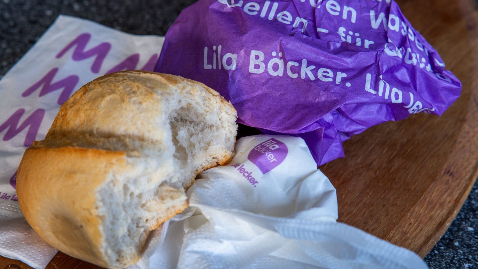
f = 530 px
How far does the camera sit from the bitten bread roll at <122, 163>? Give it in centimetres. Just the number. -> 20.4
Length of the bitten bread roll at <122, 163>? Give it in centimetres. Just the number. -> 9.3
